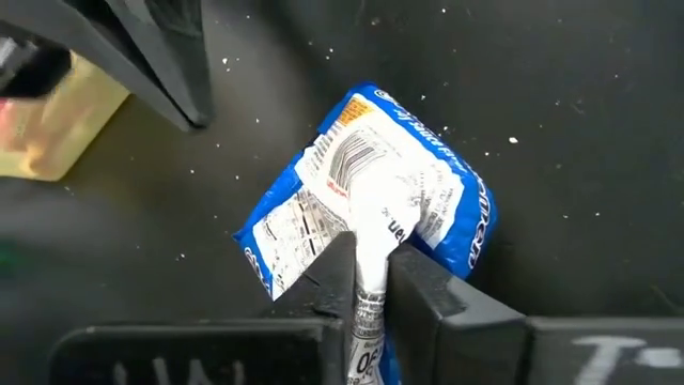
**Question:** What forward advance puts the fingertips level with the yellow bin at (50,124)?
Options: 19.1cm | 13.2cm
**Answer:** 19.1cm

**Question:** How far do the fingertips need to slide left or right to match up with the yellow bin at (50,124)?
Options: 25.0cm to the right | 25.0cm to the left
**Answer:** 25.0cm to the left

